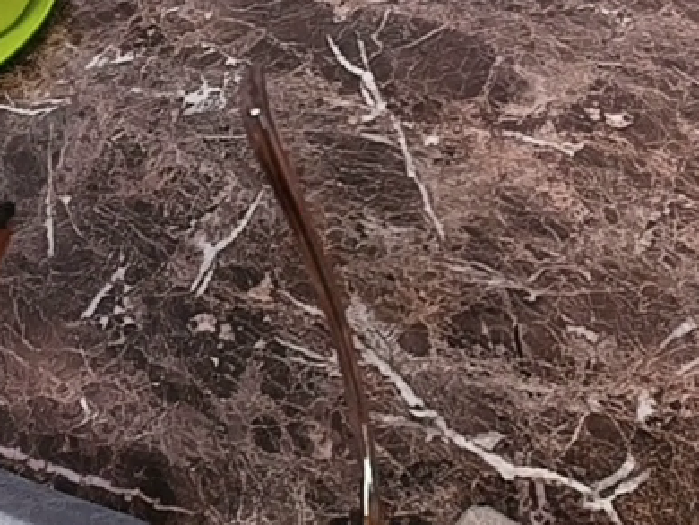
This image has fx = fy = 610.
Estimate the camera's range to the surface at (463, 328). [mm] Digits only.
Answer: 291
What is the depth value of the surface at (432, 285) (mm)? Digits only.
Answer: 303
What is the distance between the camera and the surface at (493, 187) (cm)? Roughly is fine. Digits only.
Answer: 32
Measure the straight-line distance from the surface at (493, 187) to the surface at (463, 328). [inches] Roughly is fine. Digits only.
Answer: 3
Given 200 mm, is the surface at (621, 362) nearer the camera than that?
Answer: no
